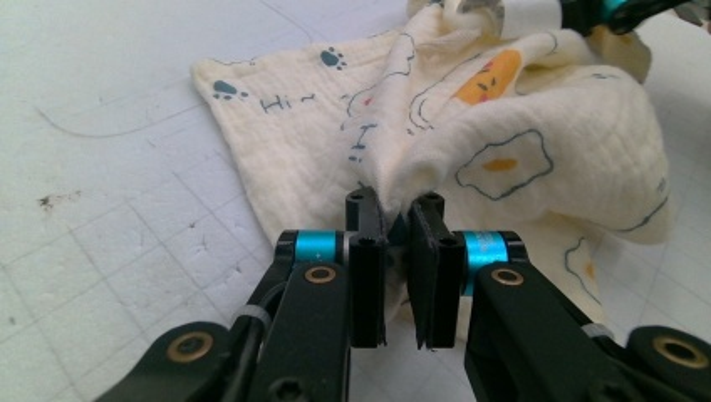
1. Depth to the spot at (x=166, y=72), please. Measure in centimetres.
18.6 cm.
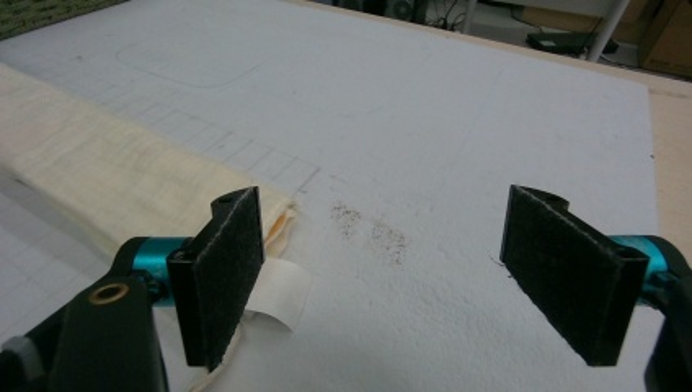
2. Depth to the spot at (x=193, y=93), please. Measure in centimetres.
30.2 cm.
